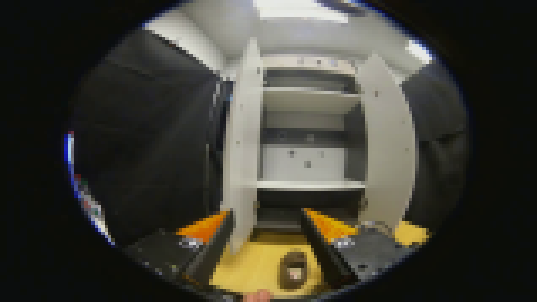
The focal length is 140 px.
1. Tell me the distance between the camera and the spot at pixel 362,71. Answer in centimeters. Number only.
38.6
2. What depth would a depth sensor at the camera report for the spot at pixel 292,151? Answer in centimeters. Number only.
78.0
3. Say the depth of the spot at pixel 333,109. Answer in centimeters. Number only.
67.4
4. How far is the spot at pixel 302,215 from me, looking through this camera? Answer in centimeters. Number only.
13.5
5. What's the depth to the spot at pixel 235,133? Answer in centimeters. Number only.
29.6
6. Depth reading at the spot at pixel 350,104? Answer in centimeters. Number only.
56.5
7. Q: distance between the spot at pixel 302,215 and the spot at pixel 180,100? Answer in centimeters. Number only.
111.5
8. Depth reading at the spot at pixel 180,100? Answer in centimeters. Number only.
79.9
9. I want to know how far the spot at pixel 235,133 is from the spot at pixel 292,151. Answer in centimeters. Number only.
53.3
